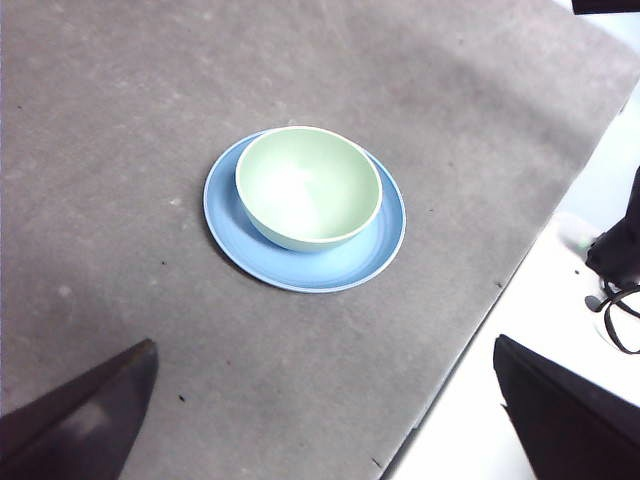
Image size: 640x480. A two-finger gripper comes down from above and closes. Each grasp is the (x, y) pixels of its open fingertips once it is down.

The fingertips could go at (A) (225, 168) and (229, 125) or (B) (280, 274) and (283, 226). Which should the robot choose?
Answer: B

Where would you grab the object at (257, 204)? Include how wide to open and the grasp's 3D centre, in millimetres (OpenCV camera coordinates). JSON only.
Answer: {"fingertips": [[227, 183], [310, 205]], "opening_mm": 84, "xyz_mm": [-58, -45, 451]}

